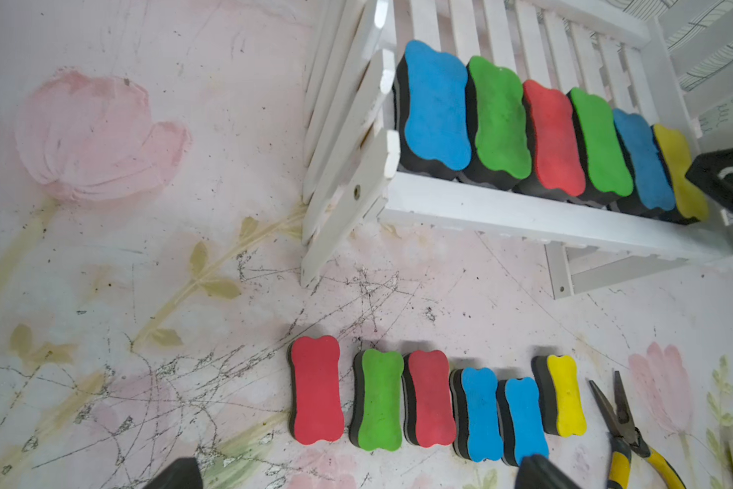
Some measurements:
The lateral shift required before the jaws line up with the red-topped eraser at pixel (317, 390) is 1.2 in left.
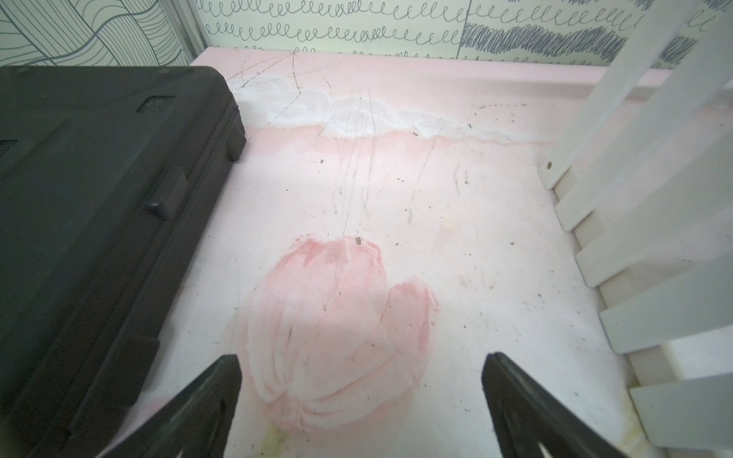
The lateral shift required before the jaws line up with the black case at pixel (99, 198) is 4.9 in left.
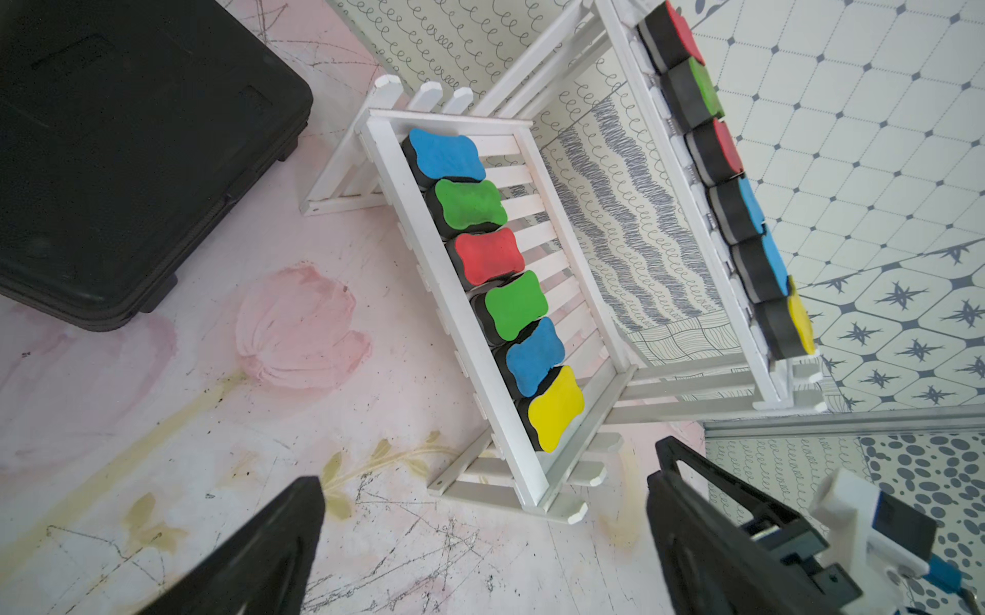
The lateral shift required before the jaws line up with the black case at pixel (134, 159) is 8.4 in left.
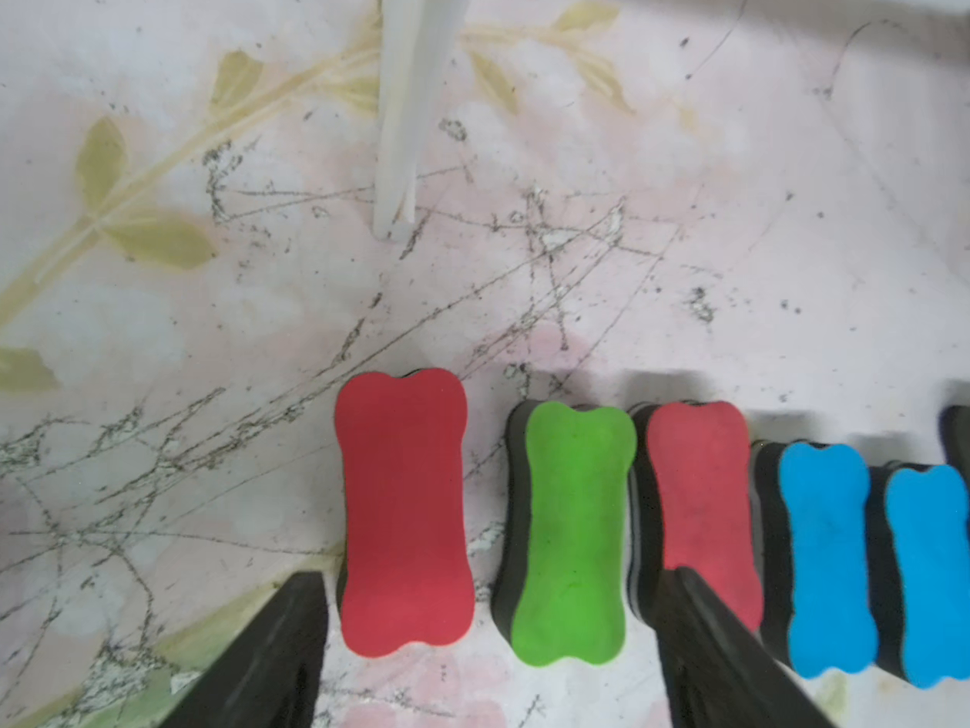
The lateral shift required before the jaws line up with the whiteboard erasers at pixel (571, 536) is 0.9 in right.
